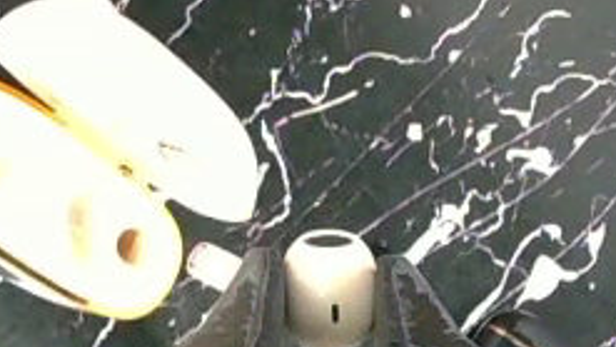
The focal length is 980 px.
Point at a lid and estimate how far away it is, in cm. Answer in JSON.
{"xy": [113, 81], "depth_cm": 14.8}
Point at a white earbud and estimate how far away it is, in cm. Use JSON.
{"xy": [327, 263], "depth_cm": 14.4}
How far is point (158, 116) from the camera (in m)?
0.15
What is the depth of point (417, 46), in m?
0.39
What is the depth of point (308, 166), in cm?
37.4
